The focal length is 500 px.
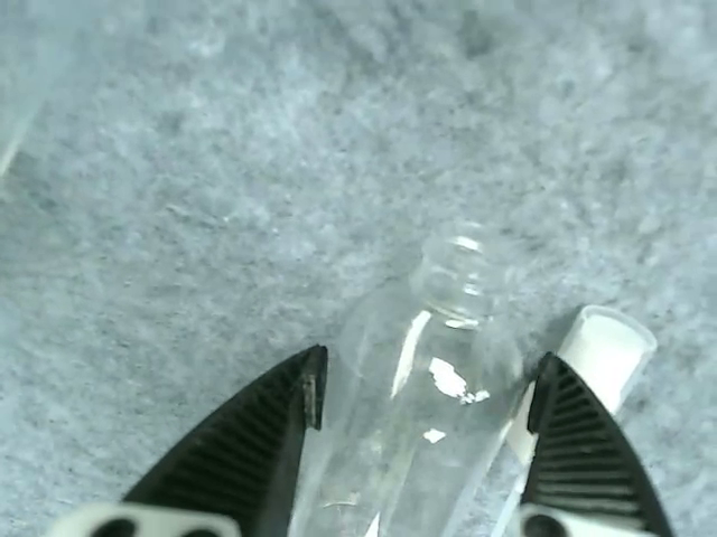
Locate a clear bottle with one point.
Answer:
(413, 396)

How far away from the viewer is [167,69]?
10.2cm

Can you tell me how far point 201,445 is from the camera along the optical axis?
3.50 inches

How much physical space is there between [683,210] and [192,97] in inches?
4.27

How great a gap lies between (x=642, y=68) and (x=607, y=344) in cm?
5.9

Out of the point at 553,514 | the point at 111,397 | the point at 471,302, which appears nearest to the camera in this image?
the point at 553,514

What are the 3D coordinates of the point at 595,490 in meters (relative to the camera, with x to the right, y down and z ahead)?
(0.036, 0.036, 0.081)

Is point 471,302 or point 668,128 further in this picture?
point 471,302

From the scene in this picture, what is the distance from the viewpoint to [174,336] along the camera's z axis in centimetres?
13.6

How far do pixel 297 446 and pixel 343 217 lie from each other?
51mm

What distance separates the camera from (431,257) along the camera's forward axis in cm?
12.1

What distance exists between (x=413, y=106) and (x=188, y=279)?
0.227 ft

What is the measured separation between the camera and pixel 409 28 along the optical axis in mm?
96

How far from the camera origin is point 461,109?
10.3 cm

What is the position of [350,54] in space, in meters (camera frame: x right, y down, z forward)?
(-0.004, -0.042, 0.099)

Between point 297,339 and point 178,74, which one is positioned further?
point 297,339

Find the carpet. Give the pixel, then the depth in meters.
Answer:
(169, 168), 0.112 meters

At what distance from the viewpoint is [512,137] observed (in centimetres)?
10.5

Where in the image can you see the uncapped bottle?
[448, 285]

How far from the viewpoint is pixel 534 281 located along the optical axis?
0.401ft
